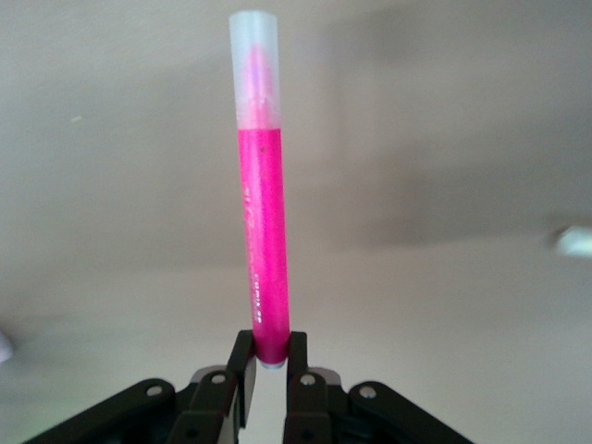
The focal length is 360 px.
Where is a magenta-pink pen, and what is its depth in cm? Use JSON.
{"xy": [253, 28], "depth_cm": 11.1}
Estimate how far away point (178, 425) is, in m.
0.090
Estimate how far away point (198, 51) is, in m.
0.202
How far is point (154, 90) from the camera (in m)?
0.217
